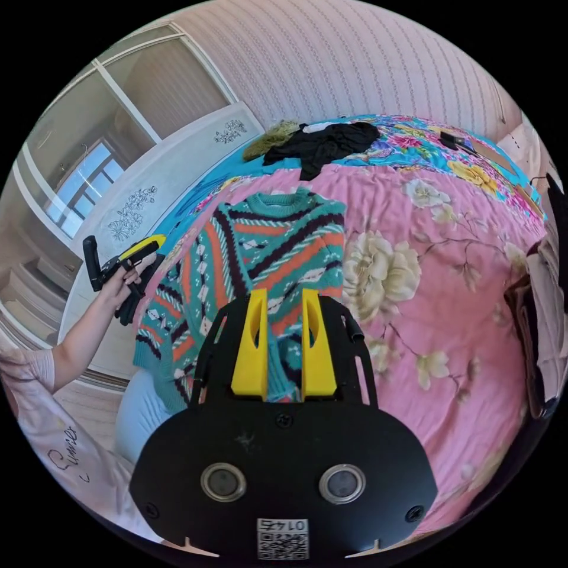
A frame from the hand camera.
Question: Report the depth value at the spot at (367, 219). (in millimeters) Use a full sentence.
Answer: The spot at (367, 219) is at a depth of 329 mm.

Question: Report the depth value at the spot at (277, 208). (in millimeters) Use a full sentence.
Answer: The spot at (277, 208) is at a depth of 448 mm.

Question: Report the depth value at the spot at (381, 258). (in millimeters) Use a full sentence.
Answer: The spot at (381, 258) is at a depth of 280 mm.

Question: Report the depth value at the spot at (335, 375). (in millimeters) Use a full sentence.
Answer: The spot at (335, 375) is at a depth of 63 mm.

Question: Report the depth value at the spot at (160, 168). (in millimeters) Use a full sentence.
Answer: The spot at (160, 168) is at a depth of 804 mm.

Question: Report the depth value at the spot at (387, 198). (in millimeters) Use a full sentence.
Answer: The spot at (387, 198) is at a depth of 323 mm.

